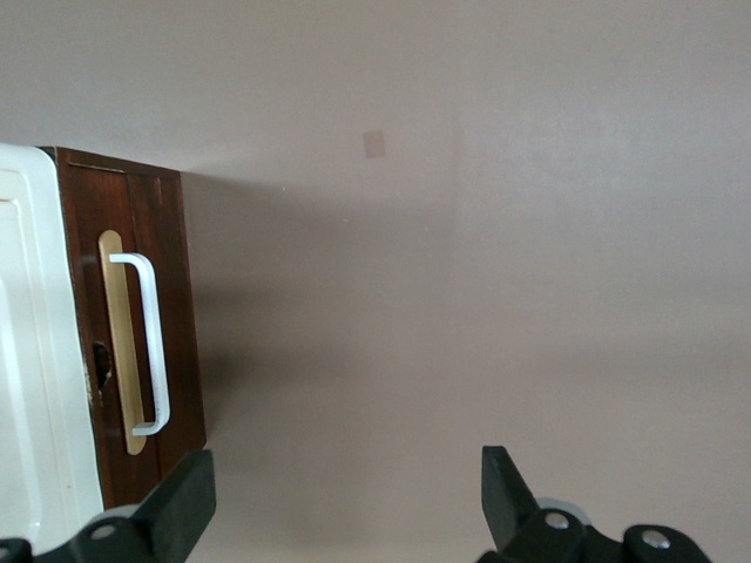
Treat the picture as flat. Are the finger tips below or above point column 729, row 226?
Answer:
In the picture, the finger tips are below point column 729, row 226.
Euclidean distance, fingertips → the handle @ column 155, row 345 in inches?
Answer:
Estimated at 12 in.
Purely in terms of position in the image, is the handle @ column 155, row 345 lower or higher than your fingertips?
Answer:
In the image, the handle @ column 155, row 345 appears higher than the fingertips.
